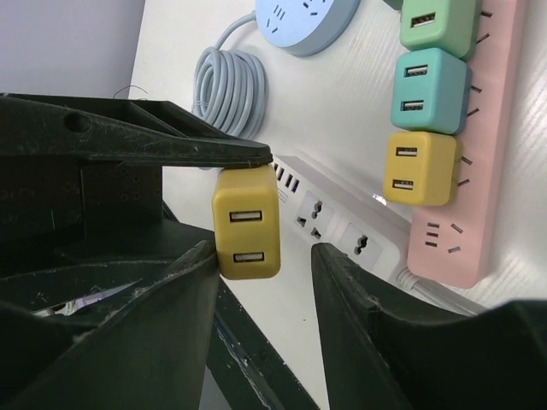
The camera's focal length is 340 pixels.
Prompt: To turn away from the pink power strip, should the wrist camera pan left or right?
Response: left

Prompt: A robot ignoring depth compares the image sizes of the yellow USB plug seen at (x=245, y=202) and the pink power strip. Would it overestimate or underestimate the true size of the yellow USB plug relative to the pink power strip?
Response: overestimate

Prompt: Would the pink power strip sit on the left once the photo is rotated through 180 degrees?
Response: yes

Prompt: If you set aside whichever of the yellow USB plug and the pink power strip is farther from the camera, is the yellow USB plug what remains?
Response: yes

